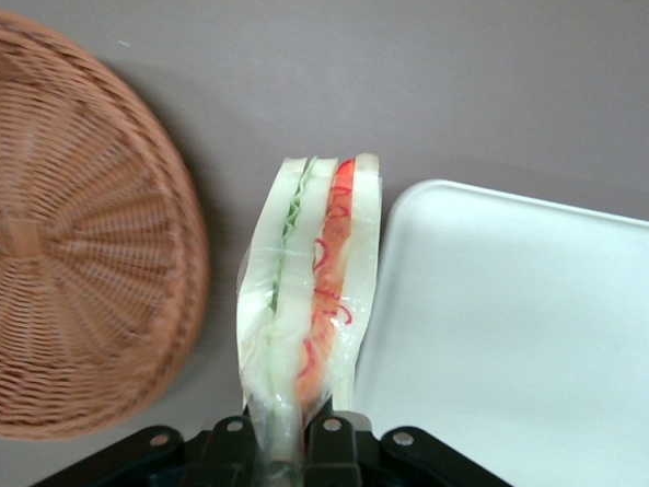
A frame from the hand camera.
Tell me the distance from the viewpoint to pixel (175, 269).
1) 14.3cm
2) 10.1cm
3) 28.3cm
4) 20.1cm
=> 3) 28.3cm
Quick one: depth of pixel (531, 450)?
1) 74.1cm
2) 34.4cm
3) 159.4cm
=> 2) 34.4cm
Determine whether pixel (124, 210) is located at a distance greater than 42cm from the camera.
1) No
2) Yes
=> 1) No
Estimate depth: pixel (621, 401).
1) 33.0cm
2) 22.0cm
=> 1) 33.0cm
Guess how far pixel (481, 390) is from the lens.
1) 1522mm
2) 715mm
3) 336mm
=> 3) 336mm
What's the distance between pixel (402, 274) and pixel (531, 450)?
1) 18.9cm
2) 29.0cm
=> 1) 18.9cm
